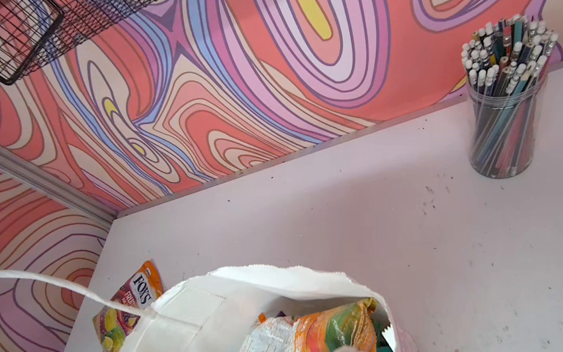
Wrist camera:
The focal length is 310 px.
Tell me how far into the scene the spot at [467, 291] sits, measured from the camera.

approx. 358 millimetres

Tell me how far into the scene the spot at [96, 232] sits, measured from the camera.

approx. 920 millimetres

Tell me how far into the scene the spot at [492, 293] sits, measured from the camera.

approx. 342 millimetres

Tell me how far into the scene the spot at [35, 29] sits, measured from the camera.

approx. 577 millimetres

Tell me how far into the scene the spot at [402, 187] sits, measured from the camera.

approx. 494 millimetres

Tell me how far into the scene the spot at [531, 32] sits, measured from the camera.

approx. 309 millimetres

